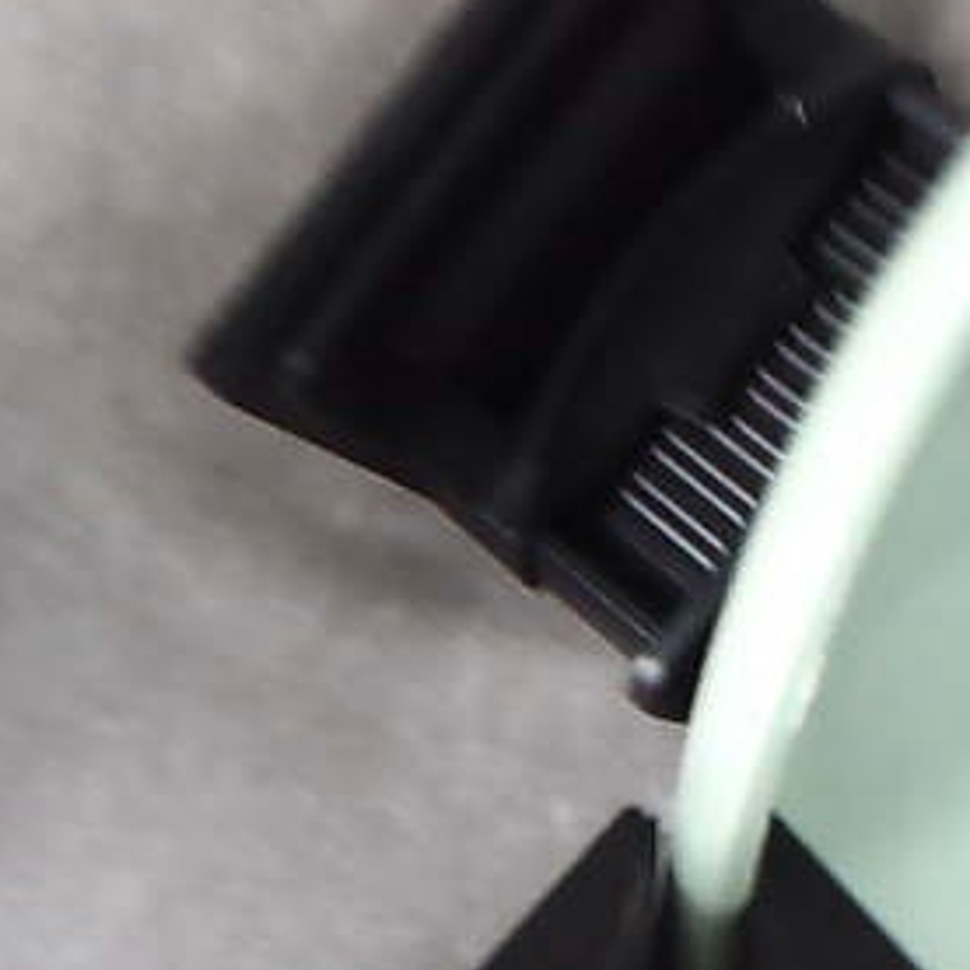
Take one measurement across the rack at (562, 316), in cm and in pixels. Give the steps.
True span ≈ 10.5 cm
Edges: (448, 517), (828, 1)
Apparent span = √((828 − 448)² + (517 − 1)²) = 641 px
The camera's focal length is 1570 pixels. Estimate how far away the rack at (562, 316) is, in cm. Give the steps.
Distance from the camera = focal length × true span / apparent span = 1570 × 10.5 / 641 = 25.7 cm
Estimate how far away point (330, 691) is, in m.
0.30
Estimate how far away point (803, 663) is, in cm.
10.8
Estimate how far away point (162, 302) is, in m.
0.33
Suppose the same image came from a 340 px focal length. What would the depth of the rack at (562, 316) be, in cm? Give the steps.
Distance from the camera = focal length × true span / apparent span = 340 × 10.5 / 641 = 5.6 cm
